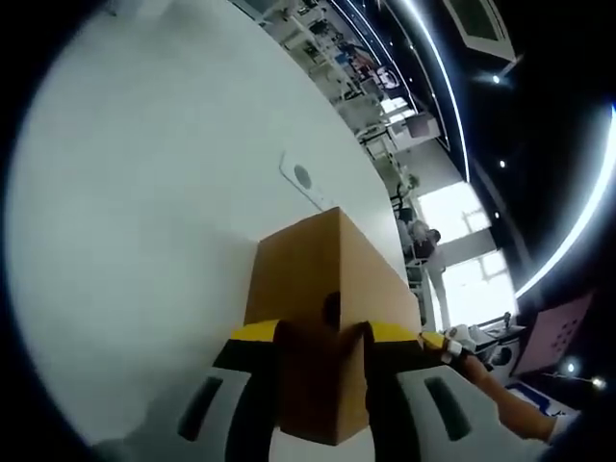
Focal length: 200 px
[request] Figure out whether pixel [297, 115] or pixel [294, 382] is nearer the camera.
[reply] Pixel [294, 382] is closer to the camera.
[request] Figure out whether the brown cardboard shoe box at [322, 289] or pixel [300, 113] is nearer the camera.
[reply] The brown cardboard shoe box at [322, 289] is closer to the camera.
[request] Figure out whether pixel [242, 283] or pixel [475, 296] is nearer the camera.
[reply] Pixel [242, 283] is closer to the camera.
